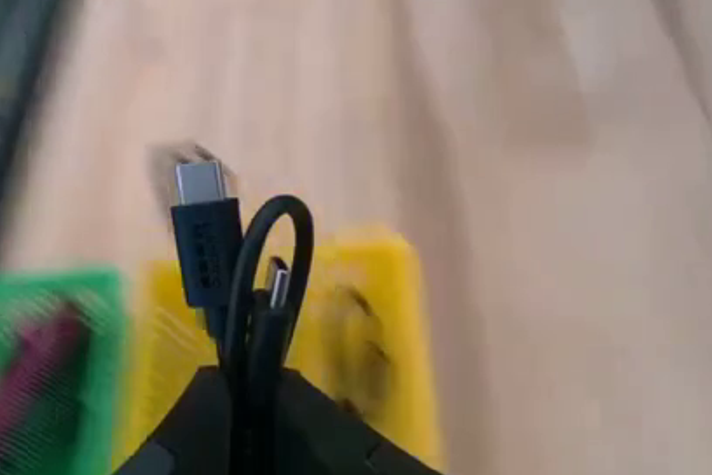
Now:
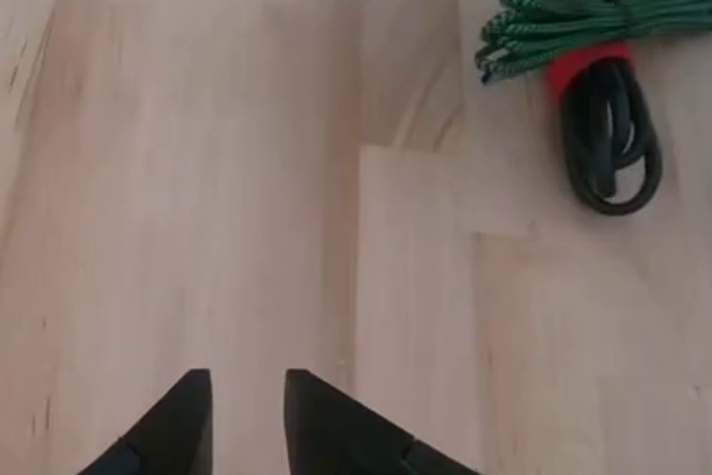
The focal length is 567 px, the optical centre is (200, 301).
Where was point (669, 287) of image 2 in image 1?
out of view
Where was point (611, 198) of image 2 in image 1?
out of view
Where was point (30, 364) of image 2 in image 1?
out of view
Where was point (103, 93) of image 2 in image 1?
out of view
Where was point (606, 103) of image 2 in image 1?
out of view
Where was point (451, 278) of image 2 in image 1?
out of view
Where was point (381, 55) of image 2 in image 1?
out of view
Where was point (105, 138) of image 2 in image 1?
out of view
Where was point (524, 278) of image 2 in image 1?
out of view
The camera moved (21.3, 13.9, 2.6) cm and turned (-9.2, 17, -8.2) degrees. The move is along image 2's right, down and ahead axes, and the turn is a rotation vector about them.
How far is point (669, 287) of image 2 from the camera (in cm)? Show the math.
Same point in image 1: out of view, so can't triangulate
Estimated depth ≈ 22.8 cm
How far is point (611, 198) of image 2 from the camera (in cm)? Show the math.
Same point in image 1: out of view, so can't triangulate
Estimated depth ≈ 23.8 cm
